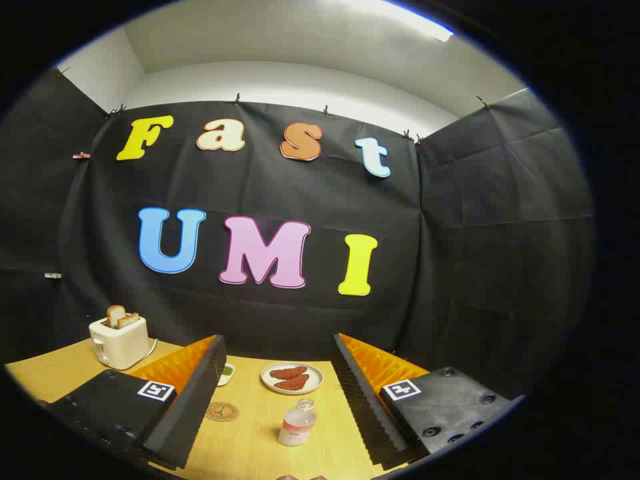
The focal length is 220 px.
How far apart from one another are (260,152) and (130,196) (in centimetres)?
66.3

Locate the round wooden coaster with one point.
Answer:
[222, 411]

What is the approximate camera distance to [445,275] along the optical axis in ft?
2.971

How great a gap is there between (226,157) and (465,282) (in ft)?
4.071

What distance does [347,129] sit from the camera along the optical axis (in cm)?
108.3

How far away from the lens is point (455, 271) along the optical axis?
86.1cm

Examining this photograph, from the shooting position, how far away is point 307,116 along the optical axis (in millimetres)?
1026

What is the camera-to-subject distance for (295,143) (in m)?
0.976

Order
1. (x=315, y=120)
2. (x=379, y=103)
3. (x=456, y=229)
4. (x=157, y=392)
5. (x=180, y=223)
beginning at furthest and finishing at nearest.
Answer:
(x=379, y=103) > (x=315, y=120) > (x=456, y=229) > (x=180, y=223) > (x=157, y=392)

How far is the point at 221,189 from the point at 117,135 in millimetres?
865

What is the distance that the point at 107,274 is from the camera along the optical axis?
619mm

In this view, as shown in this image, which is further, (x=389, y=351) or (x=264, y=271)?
(x=389, y=351)

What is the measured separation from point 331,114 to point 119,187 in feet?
4.025

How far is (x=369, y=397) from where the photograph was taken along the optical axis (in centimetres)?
6.8

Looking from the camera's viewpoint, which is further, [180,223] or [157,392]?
[180,223]

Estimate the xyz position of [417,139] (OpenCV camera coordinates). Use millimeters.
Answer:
(748, -842, 1333)

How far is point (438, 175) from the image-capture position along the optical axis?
106.3 centimetres

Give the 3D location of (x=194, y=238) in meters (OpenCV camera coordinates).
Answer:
(-0.498, -0.012, 0.770)
